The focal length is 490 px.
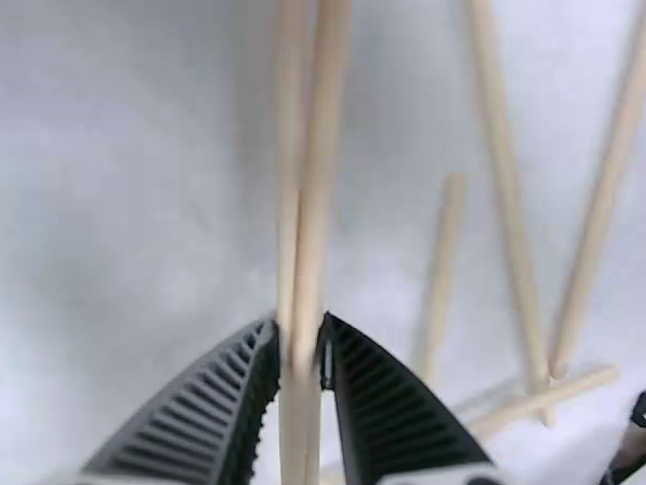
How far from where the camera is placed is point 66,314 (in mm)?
163

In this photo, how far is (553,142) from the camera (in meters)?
0.148

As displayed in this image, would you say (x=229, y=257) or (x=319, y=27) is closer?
(x=319, y=27)

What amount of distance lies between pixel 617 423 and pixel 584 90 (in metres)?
0.140

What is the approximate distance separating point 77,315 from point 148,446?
0.309ft

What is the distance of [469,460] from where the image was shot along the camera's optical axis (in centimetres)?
8.3

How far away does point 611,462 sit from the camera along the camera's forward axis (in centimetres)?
21.2

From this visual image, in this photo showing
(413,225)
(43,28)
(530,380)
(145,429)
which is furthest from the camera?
(530,380)

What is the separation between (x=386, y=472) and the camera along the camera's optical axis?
0.082 meters

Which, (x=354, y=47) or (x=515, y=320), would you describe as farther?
(x=515, y=320)

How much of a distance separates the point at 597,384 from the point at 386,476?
5.80 inches

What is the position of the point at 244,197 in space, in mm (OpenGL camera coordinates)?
(-24, 14, -149)

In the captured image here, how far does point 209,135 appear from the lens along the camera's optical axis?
14.0cm

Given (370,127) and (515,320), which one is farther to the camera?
(515,320)

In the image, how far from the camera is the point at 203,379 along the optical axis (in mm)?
103

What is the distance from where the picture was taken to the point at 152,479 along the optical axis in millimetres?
79

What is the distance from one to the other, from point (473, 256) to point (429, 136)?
0.146 ft

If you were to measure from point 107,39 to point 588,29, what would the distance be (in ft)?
0.420

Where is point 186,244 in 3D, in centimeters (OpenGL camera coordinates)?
(-4.3, -0.1, -15.5)

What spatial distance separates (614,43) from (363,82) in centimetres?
7.0

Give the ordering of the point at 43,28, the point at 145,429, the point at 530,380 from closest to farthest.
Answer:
the point at 145,429 → the point at 43,28 → the point at 530,380

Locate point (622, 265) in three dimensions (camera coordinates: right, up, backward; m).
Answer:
(0.102, -0.008, -0.168)

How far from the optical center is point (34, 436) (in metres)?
0.186
